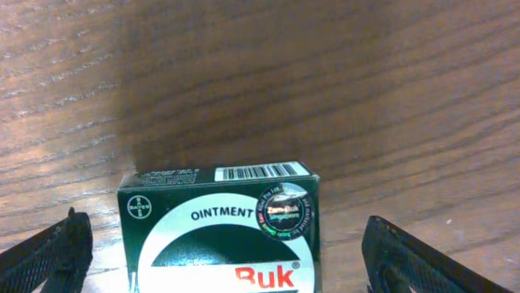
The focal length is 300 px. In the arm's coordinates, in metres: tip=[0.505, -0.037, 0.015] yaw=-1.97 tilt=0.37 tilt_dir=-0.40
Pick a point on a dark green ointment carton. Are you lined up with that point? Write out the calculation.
Dark green ointment carton: pixel (220, 223)
Spot straight below the gripper: (225, 239)
Offset right in the image ≈ -0.002 m
Offset up in the image ≈ 0.007 m
Image right, in the arm's axes = (cos(yaw), sin(yaw)) = (cos(-1.97), sin(-1.97)) = (-0.389, -0.921)
Image up, in the arm's axes = (-sin(yaw), cos(yaw)) = (0.921, -0.389)
Move = offset right × image right + offset up × image up = -0.002 × (-0.389, -0.921) + 0.007 × (0.921, -0.389) = (0.007, -0.001) m
Target = tip + move = (0.505, -0.037) + (0.007, -0.001) = (0.512, -0.038) m
Distance to move = √(0.007² + (-0.001)²) = 0.007 m
Lined up (within 0.02 m)? 0.007 < 0.02, so yes
